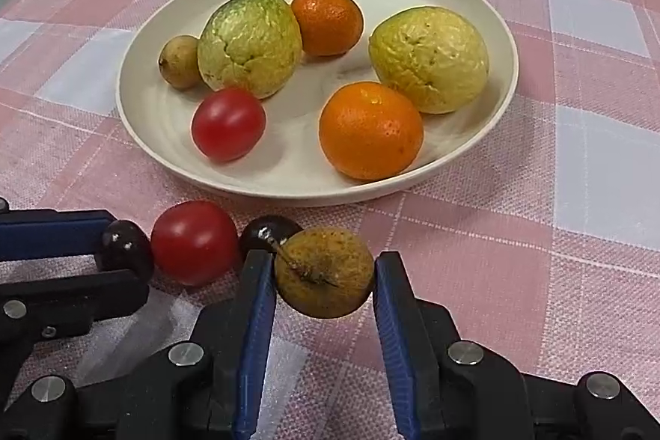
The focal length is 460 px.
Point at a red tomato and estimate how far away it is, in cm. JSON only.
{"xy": [227, 122], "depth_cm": 18.0}
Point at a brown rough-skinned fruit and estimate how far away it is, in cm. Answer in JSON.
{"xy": [323, 267], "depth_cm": 10.9}
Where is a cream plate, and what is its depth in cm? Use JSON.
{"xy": [290, 169], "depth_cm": 19.0}
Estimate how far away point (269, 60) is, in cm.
19.2
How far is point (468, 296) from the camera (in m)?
0.150
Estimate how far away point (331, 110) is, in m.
0.174
